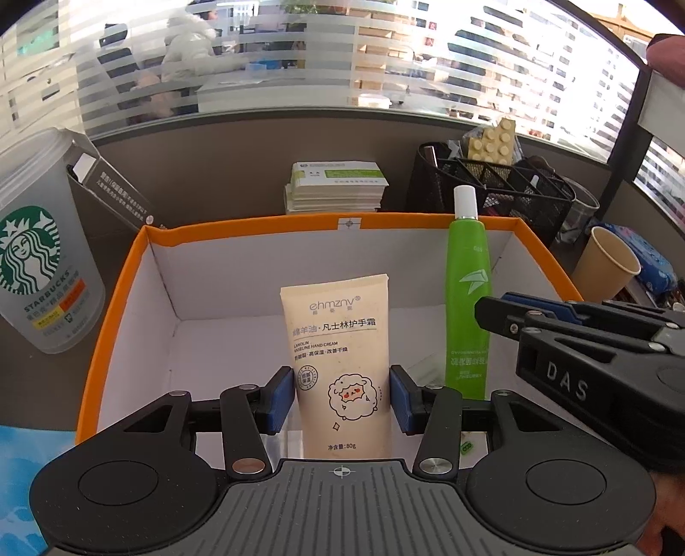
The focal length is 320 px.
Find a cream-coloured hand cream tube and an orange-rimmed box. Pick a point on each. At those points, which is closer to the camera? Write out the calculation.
Cream-coloured hand cream tube: pixel (336, 323), depth ≈ 14.7 cm
Orange-rimmed box: pixel (193, 319), depth ≈ 25.6 cm
Depths: 14.7 < 25.6
Closer to the camera: cream-coloured hand cream tube
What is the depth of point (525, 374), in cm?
10.5
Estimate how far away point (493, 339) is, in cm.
27.2
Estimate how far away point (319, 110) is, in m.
0.288
